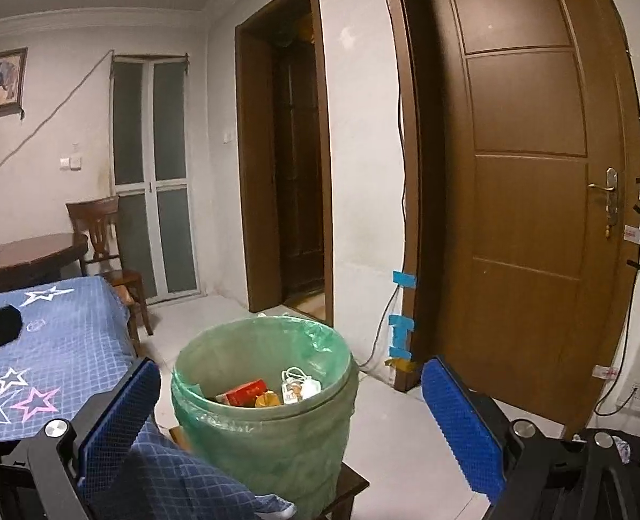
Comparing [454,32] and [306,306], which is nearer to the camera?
[454,32]

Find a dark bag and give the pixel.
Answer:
(635,484)

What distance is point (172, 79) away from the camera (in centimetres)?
226.2

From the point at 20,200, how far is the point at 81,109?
2.691 ft

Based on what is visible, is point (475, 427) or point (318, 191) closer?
point (475, 427)

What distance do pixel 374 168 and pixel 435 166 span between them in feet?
0.837

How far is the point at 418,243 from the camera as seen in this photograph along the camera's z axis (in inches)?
48.56

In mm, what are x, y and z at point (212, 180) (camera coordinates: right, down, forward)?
(-869, -654, 2538)

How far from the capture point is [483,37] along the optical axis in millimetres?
983

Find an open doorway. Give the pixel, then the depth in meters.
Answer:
(292, 157), 2.483 meters

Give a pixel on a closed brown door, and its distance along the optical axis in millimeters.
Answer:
[528,221], 1044 millimeters

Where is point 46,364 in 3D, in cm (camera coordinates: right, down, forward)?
(-32.7, 12.8, 28.1)

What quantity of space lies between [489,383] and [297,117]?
2270 millimetres

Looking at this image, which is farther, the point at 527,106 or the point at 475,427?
the point at 527,106

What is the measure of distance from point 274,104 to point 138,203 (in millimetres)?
1315

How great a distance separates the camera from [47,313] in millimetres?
436

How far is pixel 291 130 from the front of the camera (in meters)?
2.448

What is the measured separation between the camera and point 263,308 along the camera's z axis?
245.5 cm

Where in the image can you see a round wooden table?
(2, 264)

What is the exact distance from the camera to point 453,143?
122.5 centimetres

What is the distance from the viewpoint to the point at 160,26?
2.019m
